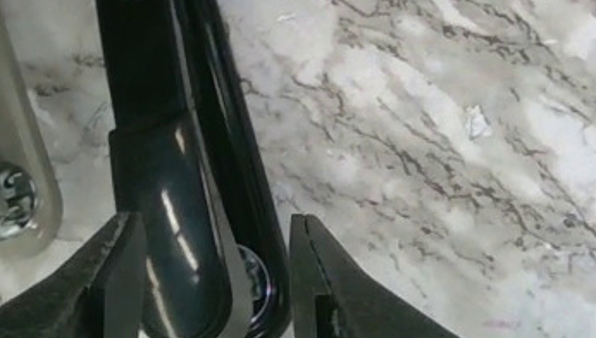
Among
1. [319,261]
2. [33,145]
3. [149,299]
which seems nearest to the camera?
[319,261]

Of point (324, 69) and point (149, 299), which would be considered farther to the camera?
point (324, 69)

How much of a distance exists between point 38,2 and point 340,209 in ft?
0.447

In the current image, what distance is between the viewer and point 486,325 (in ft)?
0.818

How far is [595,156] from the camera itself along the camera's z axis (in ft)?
0.807

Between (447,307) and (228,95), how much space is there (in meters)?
0.100

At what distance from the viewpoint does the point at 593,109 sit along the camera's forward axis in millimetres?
246

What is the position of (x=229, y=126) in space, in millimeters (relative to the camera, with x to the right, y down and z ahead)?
(-22, -14, 241)

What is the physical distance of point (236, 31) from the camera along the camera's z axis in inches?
10.33

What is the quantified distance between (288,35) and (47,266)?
12.1 cm

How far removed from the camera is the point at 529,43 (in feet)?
0.818

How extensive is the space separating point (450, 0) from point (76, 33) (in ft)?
0.441

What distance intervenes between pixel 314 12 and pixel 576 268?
0.120m

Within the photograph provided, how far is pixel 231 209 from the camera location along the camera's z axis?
241mm

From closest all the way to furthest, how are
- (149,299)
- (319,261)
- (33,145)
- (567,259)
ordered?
(319,261)
(149,299)
(567,259)
(33,145)

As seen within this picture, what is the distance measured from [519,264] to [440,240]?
0.085 ft

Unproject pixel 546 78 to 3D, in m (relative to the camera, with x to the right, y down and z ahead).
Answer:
(0.081, -0.030, 0.248)

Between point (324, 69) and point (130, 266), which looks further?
point (324, 69)

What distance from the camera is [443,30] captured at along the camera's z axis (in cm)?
25.3

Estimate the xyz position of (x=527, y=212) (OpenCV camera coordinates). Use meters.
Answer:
(0.074, 0.014, 0.248)

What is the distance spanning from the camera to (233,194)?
24.1 cm

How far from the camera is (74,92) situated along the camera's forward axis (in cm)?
27.0

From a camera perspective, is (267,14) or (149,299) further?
(267,14)
